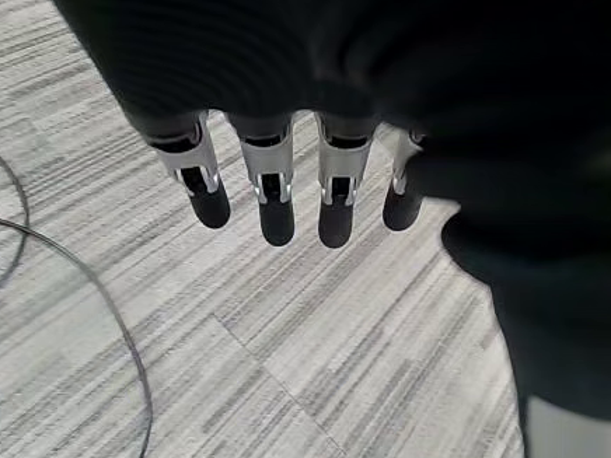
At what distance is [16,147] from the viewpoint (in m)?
0.63

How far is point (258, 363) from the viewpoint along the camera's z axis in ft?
2.05

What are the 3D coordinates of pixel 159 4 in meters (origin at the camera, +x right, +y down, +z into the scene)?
(-0.021, -0.031, 0.069)

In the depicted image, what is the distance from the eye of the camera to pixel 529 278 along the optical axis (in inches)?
2.44

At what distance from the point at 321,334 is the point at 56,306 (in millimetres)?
371

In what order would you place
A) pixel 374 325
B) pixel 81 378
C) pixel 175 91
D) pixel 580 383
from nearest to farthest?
pixel 580 383 < pixel 175 91 < pixel 81 378 < pixel 374 325

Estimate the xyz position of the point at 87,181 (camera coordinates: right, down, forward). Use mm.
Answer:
(-308, -64, 648)

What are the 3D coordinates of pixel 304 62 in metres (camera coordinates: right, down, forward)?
(0.000, -0.027, 0.077)

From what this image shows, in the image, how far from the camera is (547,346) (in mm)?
65

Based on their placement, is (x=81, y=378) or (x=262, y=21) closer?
(x=262, y=21)

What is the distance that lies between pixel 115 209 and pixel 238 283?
20.2cm

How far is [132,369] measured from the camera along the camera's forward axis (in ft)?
1.83

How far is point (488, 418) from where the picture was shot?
30.04 inches

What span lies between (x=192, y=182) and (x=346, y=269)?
61.3cm

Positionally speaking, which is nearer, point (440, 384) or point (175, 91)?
point (175, 91)

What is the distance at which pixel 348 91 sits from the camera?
8.5 centimetres

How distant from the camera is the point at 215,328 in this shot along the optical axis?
2.038 ft

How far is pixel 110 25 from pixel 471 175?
5.9 centimetres

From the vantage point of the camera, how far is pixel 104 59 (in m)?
0.08

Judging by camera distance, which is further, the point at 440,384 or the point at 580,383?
the point at 440,384

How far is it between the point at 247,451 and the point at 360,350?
242 mm

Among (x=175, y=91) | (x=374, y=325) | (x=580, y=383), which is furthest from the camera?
(x=374, y=325)
